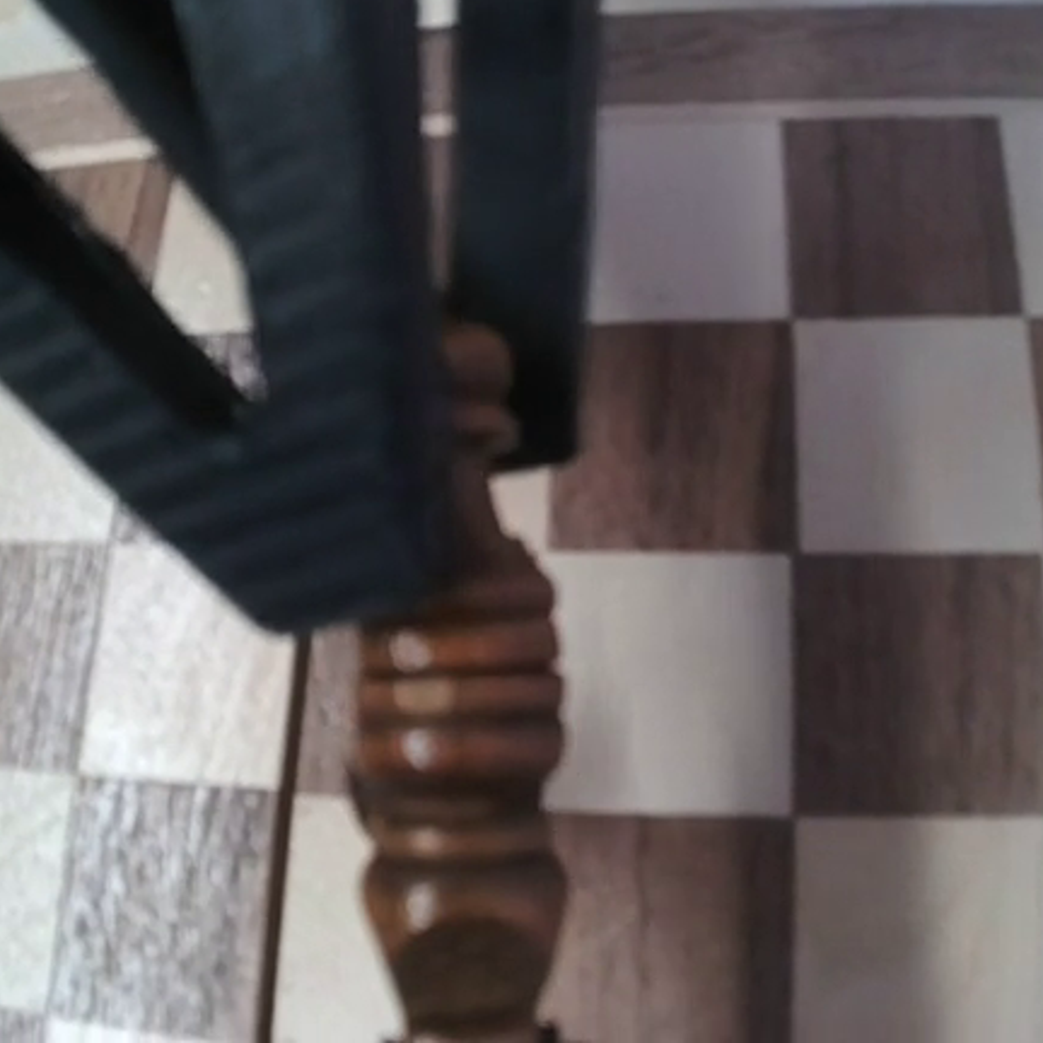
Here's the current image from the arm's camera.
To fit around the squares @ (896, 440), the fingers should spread 30 millimeters.
